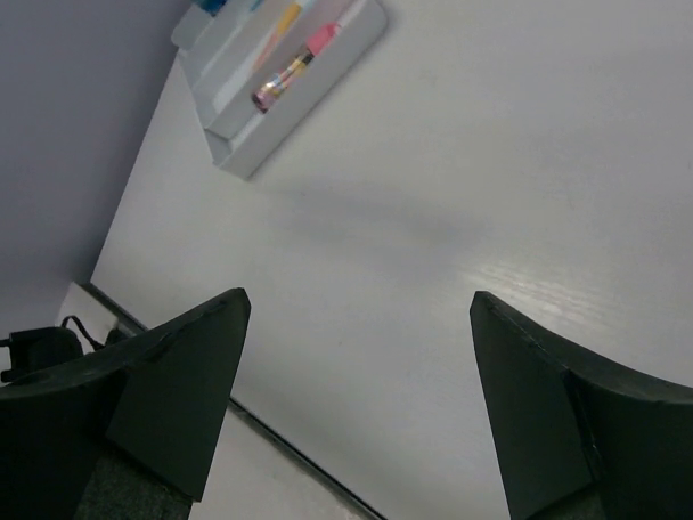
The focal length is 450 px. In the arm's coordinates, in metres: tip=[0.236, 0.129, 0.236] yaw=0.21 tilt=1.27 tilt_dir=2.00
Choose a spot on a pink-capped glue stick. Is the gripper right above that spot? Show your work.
Pink-capped glue stick: at (275, 87)
Where the gripper would land: (543, 351)
Gap right in the picture: about -0.251 m
Gap up in the picture: about 0.305 m
Picture right, in the arm's axes = (cos(yaw), sin(yaw)) = (cos(0.21), sin(0.21)) = (0.978, 0.208)
Picture up, in the arm's axes = (-sin(yaw), cos(yaw)) = (-0.208, 0.978)
Move = gap right * picture right + gap up * picture up = -0.251 * (0.978, 0.208) + 0.305 * (-0.208, 0.978) = (-0.309, 0.246) m
New position = tip + move = (0.236, 0.129) + (-0.309, 0.246) = (-0.073, 0.375) m
Distance to move = sqrt((-0.309)^2 + 0.246^2) = 0.395 m
Lined up (within 0.02 m)? 0.395 >= 0.02, so no
